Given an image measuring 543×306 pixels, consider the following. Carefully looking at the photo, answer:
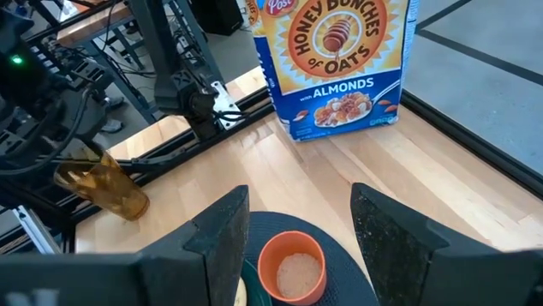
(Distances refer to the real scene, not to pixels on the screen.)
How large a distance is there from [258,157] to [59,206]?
43.0 cm

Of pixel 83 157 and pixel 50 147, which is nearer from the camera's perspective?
pixel 50 147

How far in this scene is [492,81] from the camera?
1.568 m

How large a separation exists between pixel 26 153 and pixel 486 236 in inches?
24.55

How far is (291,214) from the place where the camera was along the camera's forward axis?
1.566 ft

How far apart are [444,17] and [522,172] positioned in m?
2.131

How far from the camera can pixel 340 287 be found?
38.6 centimetres

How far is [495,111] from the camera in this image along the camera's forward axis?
1.448 meters

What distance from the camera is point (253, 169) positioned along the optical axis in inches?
22.09

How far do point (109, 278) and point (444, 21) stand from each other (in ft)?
8.383

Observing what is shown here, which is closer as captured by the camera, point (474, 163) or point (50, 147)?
point (50, 147)

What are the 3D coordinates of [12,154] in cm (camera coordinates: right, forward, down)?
(-32.8, 34.9, 0.2)

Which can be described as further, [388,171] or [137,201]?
[137,201]

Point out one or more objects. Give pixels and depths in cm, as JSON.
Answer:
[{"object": "orange cup", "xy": [290, 269], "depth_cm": 40.0}]

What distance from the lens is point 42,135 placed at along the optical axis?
37.1cm

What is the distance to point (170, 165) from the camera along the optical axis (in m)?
0.617

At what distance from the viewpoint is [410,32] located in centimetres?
40.7

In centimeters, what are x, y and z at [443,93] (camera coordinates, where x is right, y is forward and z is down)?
(100.2, 161.1, -35.0)
